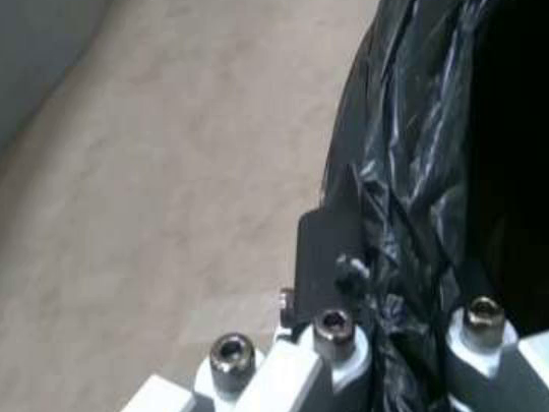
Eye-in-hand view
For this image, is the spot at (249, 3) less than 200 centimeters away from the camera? Yes
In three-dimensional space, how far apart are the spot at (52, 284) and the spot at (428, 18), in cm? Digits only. 62.5
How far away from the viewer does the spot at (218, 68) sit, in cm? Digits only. 84.5
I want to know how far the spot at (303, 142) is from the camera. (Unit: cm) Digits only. 68.0
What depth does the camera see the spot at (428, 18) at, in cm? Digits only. 11.6
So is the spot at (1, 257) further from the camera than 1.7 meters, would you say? No
